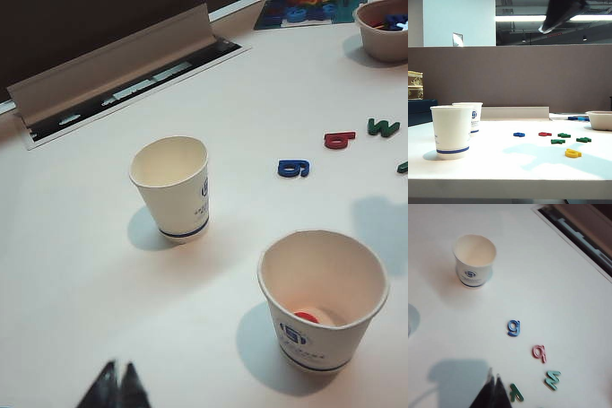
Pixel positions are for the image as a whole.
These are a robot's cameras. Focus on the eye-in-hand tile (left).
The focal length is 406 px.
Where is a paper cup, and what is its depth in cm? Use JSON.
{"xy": [323, 300], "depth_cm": 30.4}
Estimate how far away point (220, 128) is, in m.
0.526
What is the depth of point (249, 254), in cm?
37.4
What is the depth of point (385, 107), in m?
0.480
